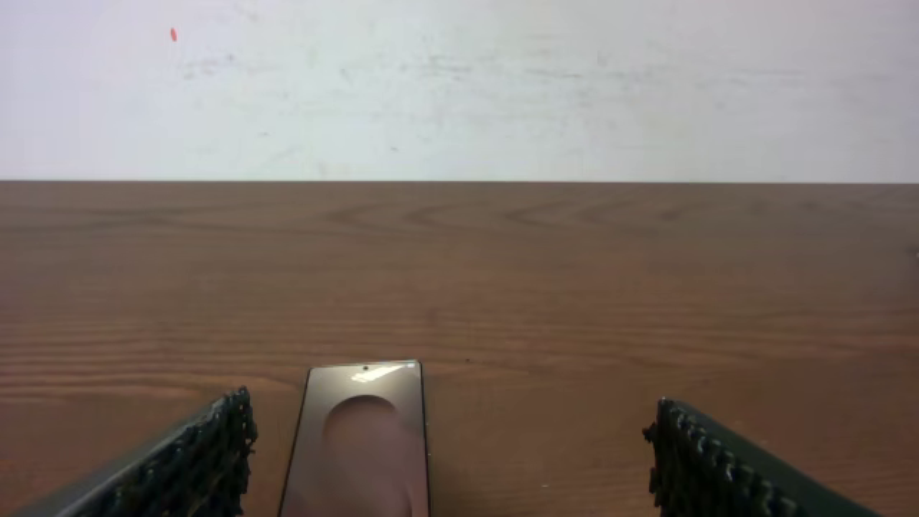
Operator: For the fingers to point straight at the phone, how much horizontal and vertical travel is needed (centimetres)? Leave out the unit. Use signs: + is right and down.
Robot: (-6.0, 15.2)
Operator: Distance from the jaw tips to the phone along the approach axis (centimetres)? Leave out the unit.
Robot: 12.3
